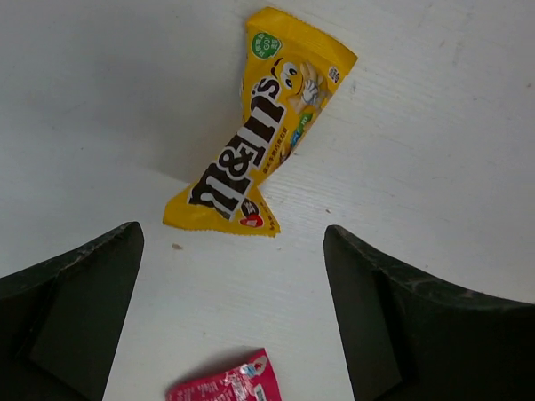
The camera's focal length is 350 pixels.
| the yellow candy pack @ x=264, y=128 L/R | right |
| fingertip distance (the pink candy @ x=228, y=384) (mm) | 176 |
